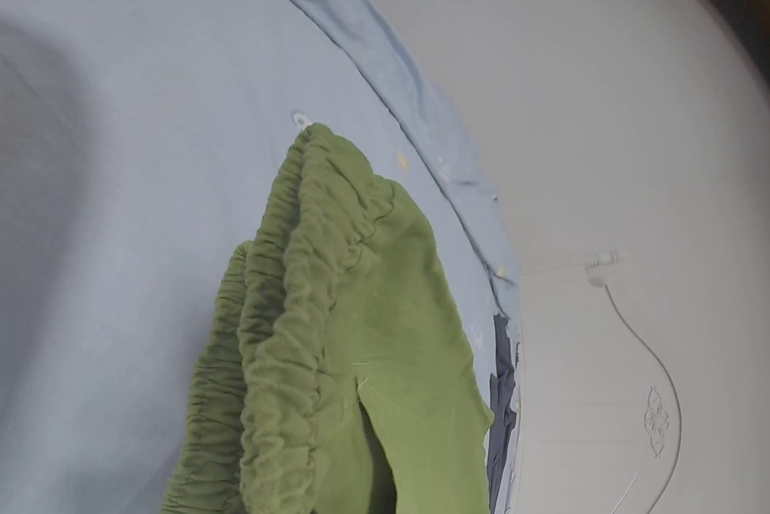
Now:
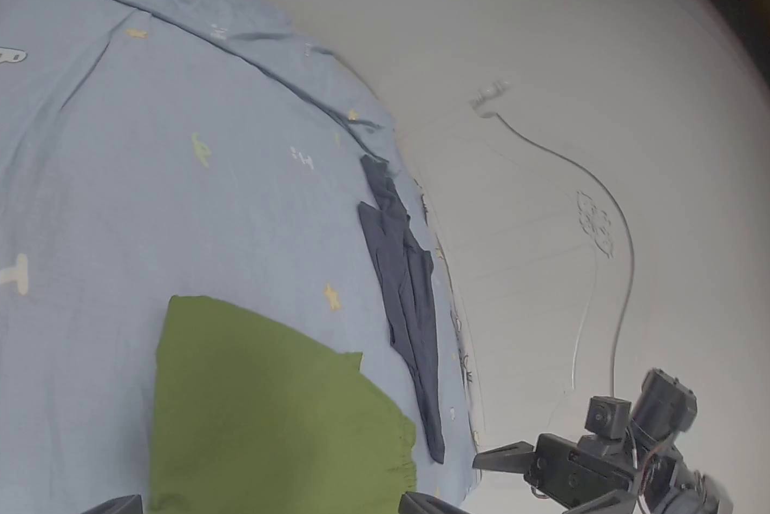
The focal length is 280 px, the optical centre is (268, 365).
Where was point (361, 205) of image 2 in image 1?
[492, 376]
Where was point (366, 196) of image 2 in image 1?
[493, 362]
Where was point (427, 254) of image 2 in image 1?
[514, 414]
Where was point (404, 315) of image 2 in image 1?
[489, 485]
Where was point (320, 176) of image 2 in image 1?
[478, 355]
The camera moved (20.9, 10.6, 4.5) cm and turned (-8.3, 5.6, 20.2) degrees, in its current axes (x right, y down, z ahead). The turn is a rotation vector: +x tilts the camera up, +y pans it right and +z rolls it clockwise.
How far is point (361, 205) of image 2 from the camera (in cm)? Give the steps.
In image 1: (492, 376)
Lens distortion: too large to triangulate
Depth ≈ 47.2 cm
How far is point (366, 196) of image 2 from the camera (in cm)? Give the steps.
In image 1: (493, 362)
Lens distortion: too large to triangulate
Depth ≈ 51.5 cm
